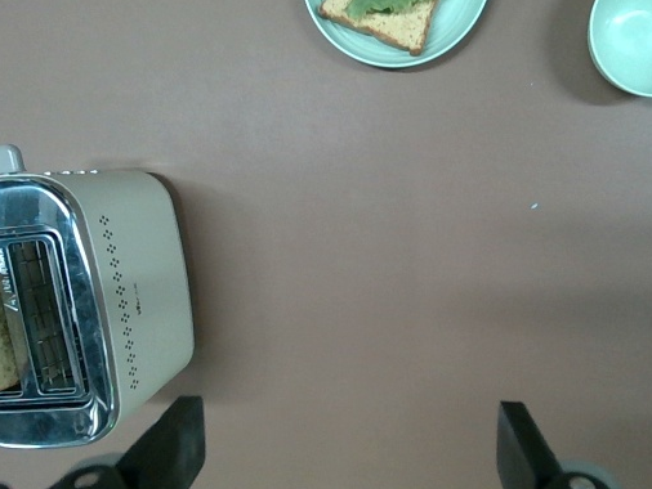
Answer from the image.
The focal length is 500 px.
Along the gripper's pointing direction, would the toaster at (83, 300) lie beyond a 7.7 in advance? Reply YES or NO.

YES

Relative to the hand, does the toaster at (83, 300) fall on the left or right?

That's left.

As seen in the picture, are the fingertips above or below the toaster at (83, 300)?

The fingertips appear below the toaster at (83, 300) in the picture.

